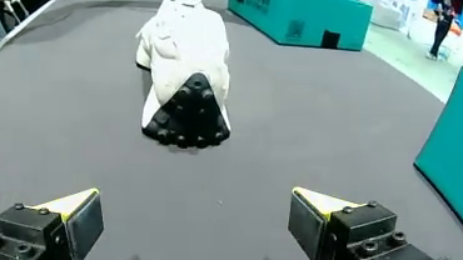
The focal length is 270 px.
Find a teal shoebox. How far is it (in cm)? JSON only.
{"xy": [299, 14], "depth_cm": 54.7}
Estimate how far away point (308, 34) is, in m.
0.577
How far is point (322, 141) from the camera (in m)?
0.282
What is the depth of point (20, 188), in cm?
18.6
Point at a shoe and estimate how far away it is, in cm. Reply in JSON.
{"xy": [183, 43], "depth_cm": 24.9}
